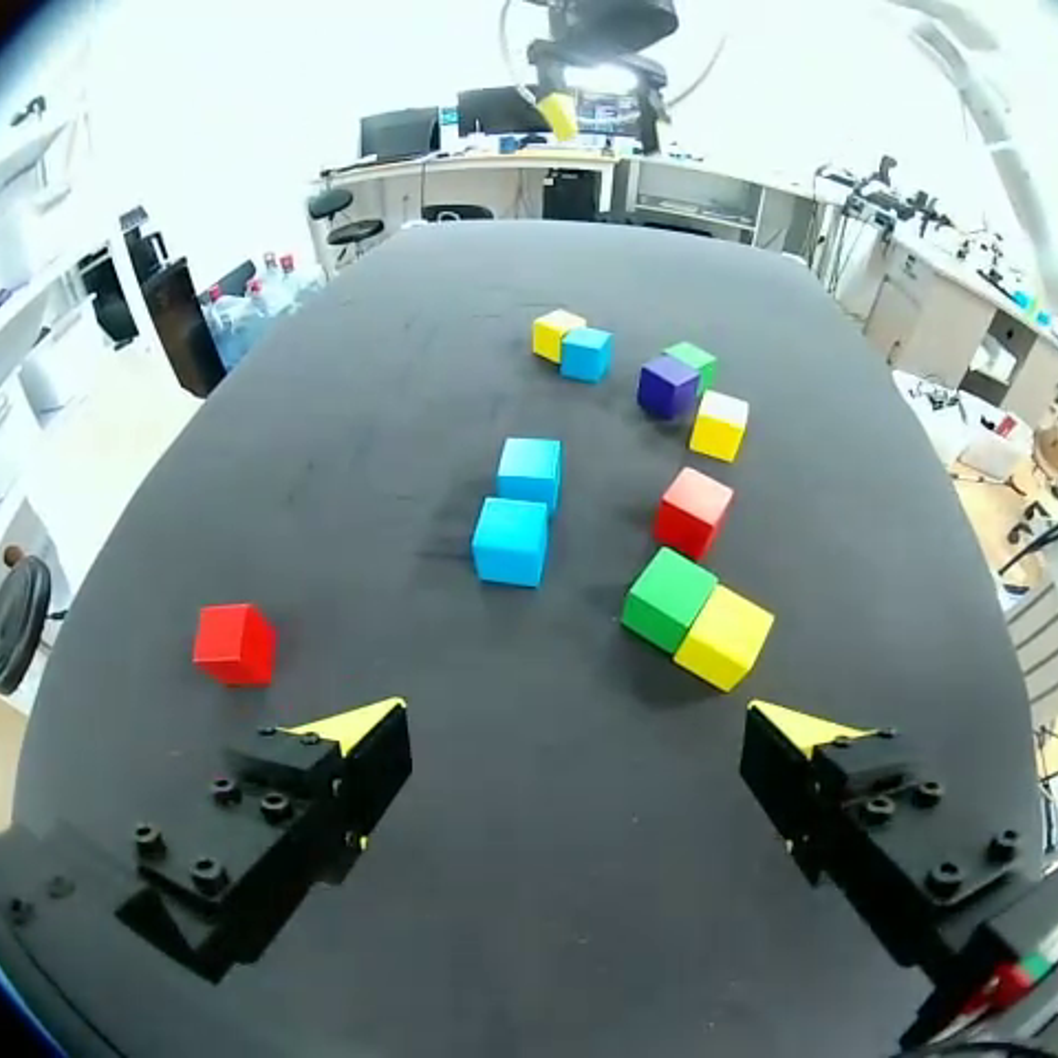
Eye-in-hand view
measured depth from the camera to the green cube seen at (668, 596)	19.4 centimeters
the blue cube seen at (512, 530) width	3.3 centimeters
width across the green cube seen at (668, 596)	3.0 centimeters
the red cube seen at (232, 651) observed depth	16.2 centimeters
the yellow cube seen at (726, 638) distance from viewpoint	18.3 centimeters
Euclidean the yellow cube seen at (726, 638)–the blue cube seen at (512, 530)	10.6 centimeters
